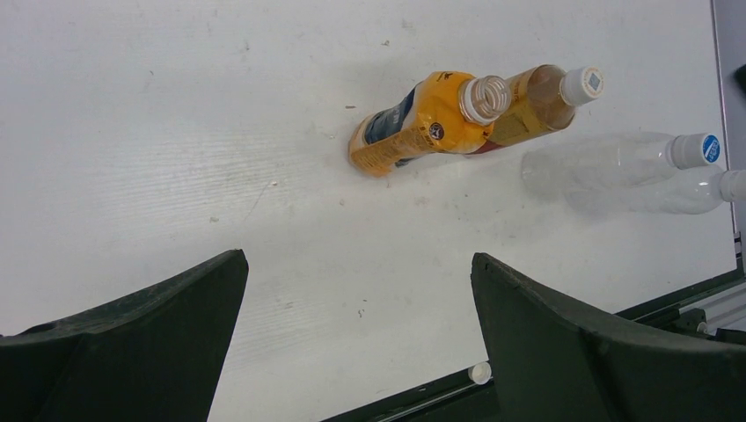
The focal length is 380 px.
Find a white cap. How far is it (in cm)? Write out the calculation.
Pixel: (581, 85)
Endpoints: (576, 68), (587, 102)
Apparent size = √((587 − 576)² + (102 − 68)²) = 36 px
Real size ≈ 3.0 cm
Depth = focal length × real size / apparent size = 380 × 3.0 / 36 = 31.7 cm
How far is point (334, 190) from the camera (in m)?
0.43
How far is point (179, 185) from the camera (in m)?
0.37
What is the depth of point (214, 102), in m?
0.39
